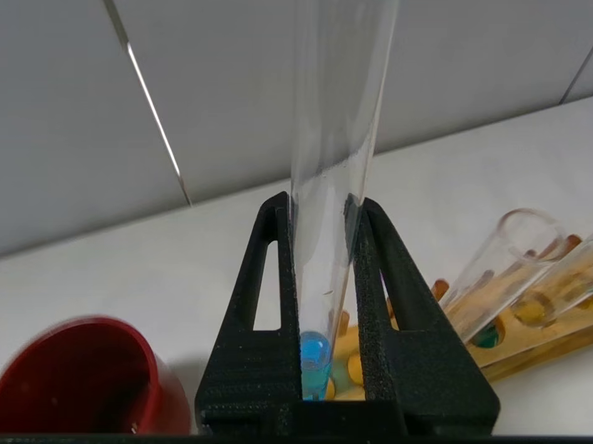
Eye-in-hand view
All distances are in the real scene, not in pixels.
Operator: Distance from the spot at pixel (x=139, y=303) to the spot at pixel (x=195, y=286)? Tell me briefly.
Robot: Approximately 0.045 m.
Operator: The spot at pixel (x=516, y=164) to the spot at pixel (x=125, y=131), how far? Tell me briefly.
Robot: ~0.344 m
Operator: Tell me how far it is between the spot at pixel (x=235, y=386) and the spot at pixel (x=509, y=48). Tell me briefly.
Robot: Straight line: 0.384 m.
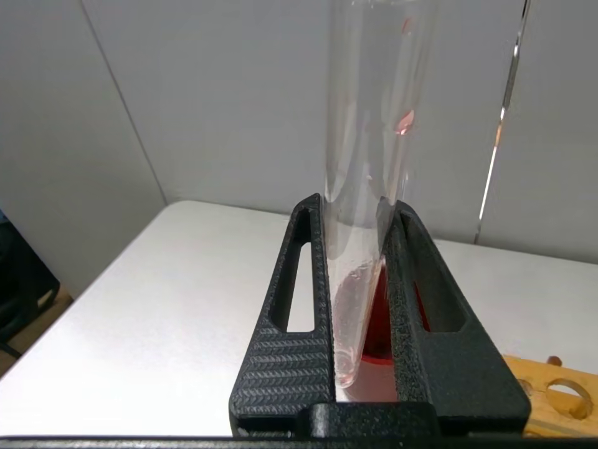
Operator: Distance from the spot at pixel (x=172, y=269) to the spot at pixel (x=61, y=334)? Tell me briefly.
Robot: Approximately 0.125 m.
Operator: The spot at pixel (x=170, y=183) to the spot at pixel (x=413, y=174), how far? Tell me briefly.
Robot: ~0.328 m
Operator: Tell me how far it is between the spot at pixel (x=171, y=385) and the spot at pixel (x=472, y=421). Tell me briefly.
Robot: Straight line: 0.346 m.
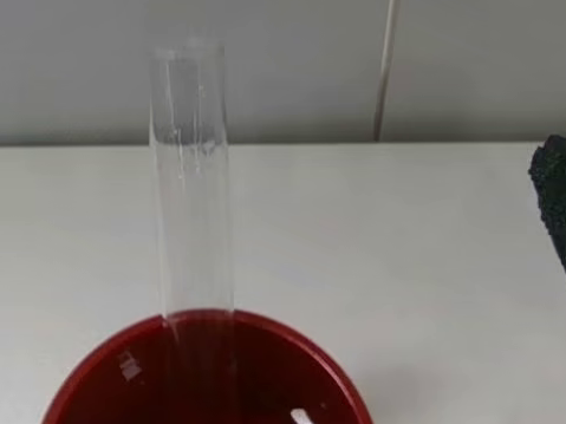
Operator: Distance from the spot at pixel (x=463, y=275) to the spot at pixel (x=101, y=162)? Tell me briefly.
Robot: Approximately 0.166 m.
Operator: The spot at pixel (x=457, y=173) to the spot at pixel (x=119, y=79), how far? Tell me briefly.
Robot: ~0.153 m
Operator: Tell me how far it is between the spot at pixel (x=521, y=84) and the spot at pixel (x=301, y=227). Tell me briefly.
Robot: Straight line: 0.110 m.
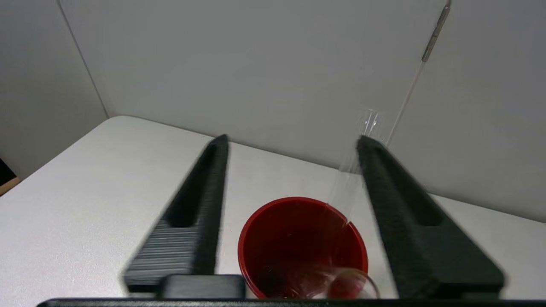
Operator: Distance from the spot at pixel (x=141, y=207) to the spot at pixel (x=453, y=27)? Tell me briefly.
Robot: Approximately 0.352 m.
Operator: The red cup at (x=298, y=243) to the spot at pixel (x=332, y=157), how far? Tell me briefly.
Robot: ~0.156 m
Operator: Tell me how far it is between the spot at pixel (x=515, y=226) and the spot at pixel (x=112, y=205). Tell me briefly.
Robot: Straight line: 0.454 m.
